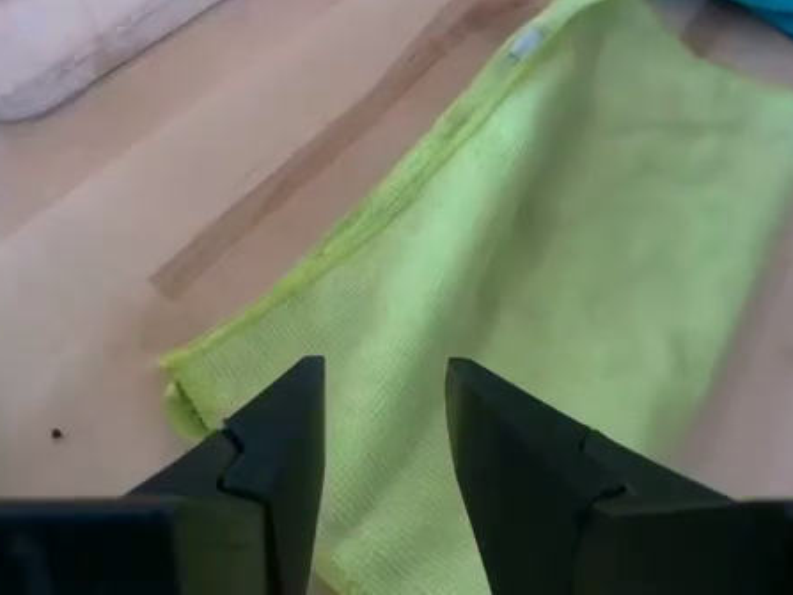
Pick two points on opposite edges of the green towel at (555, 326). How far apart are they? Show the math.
Actual size ≈ 14.3 cm
Edge pixels: (401, 162), (669, 448)
Size in the image = √((669 - 401)² + (448 - 162)²) = 392 px
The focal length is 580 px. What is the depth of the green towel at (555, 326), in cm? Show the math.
Distance = focal length × actual size / size in the image = 580 × 14.3 / 392 = 21.2 cm
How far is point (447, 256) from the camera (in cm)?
20.2
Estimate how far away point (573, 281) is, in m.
0.223
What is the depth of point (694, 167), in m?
0.262
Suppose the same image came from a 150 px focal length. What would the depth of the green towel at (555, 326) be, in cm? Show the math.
Distance = focal length × actual size / size in the image = 150 × 14.3 / 392 = 5.5 cm
